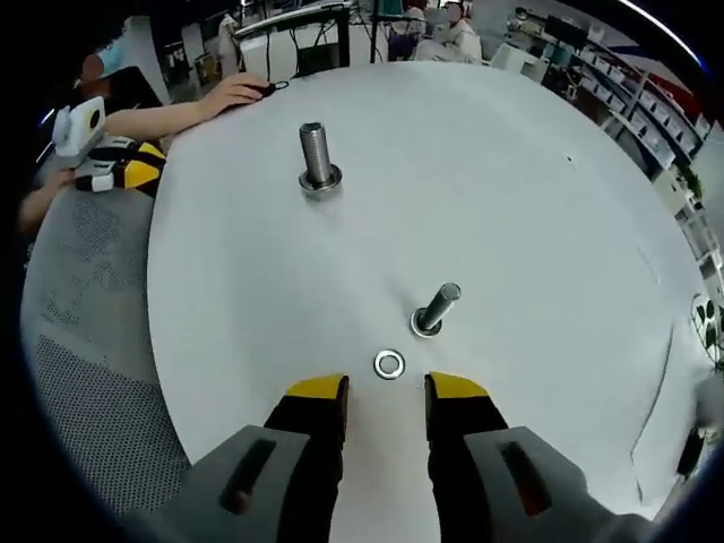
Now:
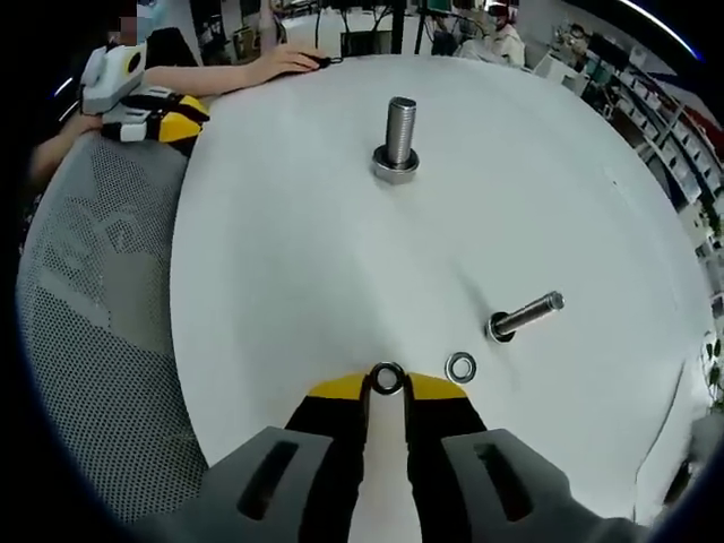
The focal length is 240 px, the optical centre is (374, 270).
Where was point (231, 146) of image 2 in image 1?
[186, 184]
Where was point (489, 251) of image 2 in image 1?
[413, 250]
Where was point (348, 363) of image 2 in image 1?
[286, 367]
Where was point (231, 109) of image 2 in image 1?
[187, 146]
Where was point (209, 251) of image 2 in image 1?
[173, 283]
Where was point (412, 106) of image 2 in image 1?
[319, 129]
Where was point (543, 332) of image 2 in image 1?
[481, 321]
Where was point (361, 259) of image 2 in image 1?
[291, 275]
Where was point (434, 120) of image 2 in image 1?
[366, 131]
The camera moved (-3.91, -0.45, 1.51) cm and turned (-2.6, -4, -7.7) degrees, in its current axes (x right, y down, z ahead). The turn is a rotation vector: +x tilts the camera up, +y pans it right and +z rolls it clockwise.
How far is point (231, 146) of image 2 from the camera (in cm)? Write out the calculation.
Match in image 1: (186, 184)
Lens distortion: too large to triangulate
Depth by eye ≈ 21.4 cm
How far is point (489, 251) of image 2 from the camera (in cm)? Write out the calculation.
Match in image 1: (413, 250)
Lens distortion: too large to triangulate
Depth by eye ≈ 16.0 cm
